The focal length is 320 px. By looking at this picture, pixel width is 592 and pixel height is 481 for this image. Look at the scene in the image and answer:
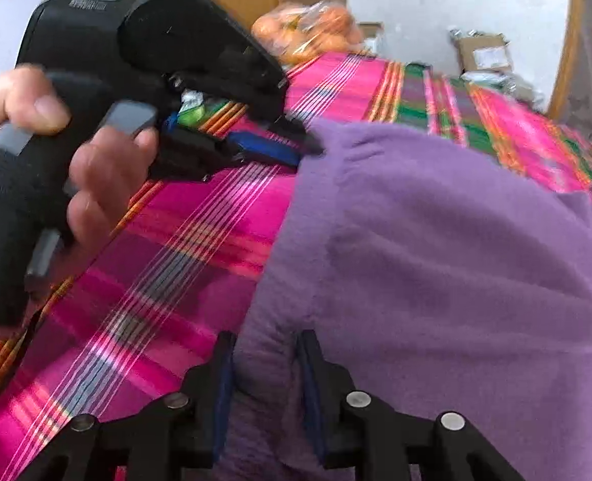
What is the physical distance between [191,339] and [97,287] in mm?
72

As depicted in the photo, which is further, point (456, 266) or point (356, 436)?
point (456, 266)

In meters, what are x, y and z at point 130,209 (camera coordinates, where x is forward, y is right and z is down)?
(0.201, -0.117, -0.024)

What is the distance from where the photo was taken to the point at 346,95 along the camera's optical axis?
0.338 meters

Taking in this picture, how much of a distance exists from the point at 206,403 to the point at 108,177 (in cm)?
7.6

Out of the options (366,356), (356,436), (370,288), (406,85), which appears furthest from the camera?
(406,85)

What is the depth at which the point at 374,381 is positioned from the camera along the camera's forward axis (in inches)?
4.42

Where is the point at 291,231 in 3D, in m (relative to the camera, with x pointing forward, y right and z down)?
(0.164, -0.002, -0.005)

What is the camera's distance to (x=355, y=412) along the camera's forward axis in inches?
2.70

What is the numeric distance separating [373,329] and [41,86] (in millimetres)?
164

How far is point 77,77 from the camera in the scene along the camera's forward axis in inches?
3.51

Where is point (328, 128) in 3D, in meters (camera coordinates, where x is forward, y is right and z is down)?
(0.229, 0.026, -0.086)

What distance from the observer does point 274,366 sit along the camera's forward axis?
116mm

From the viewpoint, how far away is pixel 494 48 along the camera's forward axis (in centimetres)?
82.3

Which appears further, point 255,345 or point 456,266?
point 456,266

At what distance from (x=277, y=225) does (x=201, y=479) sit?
5.53 inches

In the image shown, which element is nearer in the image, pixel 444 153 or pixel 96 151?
pixel 96 151

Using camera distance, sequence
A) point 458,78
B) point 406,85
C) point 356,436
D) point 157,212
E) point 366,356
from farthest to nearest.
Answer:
point 458,78 → point 406,85 → point 157,212 → point 366,356 → point 356,436

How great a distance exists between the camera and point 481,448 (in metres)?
0.051

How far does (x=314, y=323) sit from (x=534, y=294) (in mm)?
124

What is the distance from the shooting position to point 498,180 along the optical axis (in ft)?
0.658

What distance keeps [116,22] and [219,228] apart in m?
0.130

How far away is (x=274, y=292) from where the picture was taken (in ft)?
0.460
